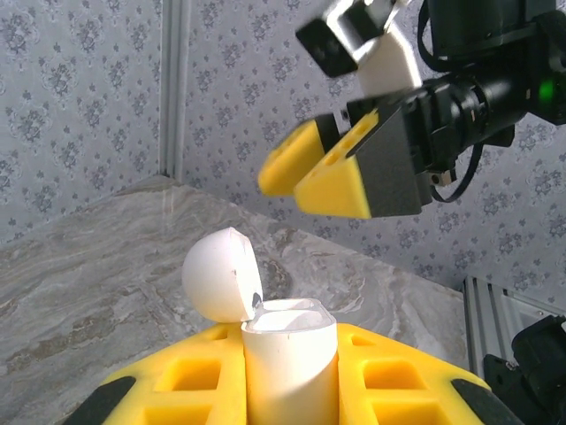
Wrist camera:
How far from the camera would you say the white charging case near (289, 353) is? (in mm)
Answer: Close to 69 mm.
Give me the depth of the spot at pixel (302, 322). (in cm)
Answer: 7.8 cm, roughly.
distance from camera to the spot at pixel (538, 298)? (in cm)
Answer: About 67.8 cm.
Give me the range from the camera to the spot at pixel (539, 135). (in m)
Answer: That's 0.573 m.
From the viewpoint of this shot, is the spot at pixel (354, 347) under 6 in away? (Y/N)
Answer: Y.
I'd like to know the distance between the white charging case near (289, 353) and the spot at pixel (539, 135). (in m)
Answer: Looks like 0.675 m.
